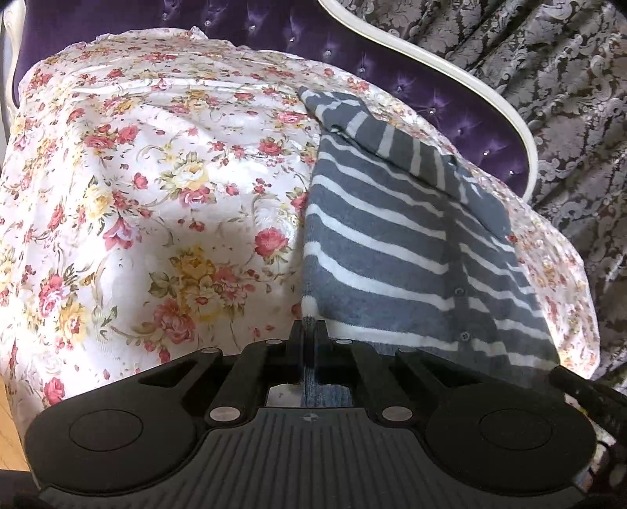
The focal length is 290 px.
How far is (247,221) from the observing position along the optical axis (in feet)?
0.686

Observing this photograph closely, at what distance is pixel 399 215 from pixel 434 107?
0.513 m

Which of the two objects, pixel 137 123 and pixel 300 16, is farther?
pixel 300 16

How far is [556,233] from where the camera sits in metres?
0.625

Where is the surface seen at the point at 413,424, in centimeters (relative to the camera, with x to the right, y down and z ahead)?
(2.4, 3.7, 5.6)

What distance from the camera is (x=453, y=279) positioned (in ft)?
0.775

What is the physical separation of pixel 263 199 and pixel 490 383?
0.201 m

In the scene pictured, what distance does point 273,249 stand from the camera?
20.6cm

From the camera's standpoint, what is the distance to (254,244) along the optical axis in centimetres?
20.3

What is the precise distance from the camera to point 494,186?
609 mm

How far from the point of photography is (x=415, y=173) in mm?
322

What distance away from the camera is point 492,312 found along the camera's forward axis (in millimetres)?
234

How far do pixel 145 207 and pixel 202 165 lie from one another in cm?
6.1

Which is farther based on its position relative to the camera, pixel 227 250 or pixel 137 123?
pixel 137 123

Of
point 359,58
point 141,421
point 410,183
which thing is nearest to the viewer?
point 141,421

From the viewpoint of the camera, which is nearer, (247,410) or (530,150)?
(247,410)

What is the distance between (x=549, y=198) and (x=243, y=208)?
96.1cm

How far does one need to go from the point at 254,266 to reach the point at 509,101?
0.811 m

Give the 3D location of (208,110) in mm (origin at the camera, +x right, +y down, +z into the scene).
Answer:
(-107, -160, 266)

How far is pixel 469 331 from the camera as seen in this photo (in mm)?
202

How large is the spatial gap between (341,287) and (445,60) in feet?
2.300

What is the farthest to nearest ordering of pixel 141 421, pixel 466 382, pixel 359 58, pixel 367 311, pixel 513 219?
1. pixel 359 58
2. pixel 513 219
3. pixel 367 311
4. pixel 466 382
5. pixel 141 421

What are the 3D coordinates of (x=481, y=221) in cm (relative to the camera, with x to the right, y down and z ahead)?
(23.9, -5.7, 35.5)
